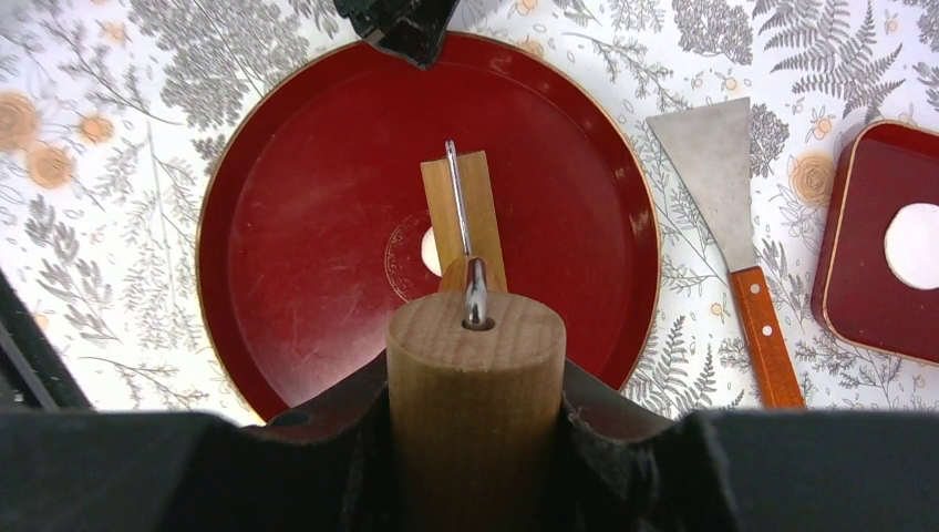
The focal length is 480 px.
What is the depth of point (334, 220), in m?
0.329
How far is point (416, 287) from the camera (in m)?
0.332
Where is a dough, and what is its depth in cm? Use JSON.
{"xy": [910, 238], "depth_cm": 36.1}
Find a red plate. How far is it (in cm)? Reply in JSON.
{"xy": [318, 221], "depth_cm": 32.8}
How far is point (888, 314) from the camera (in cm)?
36.0
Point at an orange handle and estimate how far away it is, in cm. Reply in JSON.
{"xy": [781, 392], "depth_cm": 33.4}
